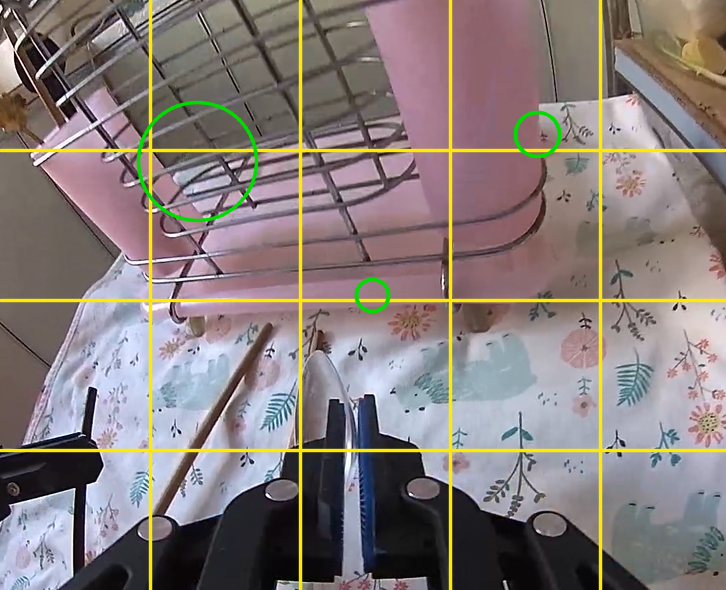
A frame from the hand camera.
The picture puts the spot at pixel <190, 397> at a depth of 22.9 cm.
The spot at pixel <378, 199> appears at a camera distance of 22.8 cm.
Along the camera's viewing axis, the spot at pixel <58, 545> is 17.9 cm out.
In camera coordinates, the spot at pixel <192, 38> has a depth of 83.2 cm.
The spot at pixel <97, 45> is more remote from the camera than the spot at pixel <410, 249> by 62.0 cm.
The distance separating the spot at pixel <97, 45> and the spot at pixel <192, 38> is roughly 31.8 cm.
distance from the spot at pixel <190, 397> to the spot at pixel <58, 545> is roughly 15.2 cm
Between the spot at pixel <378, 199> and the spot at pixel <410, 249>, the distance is 4.7 cm.
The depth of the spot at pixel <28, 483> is 9.8 cm.
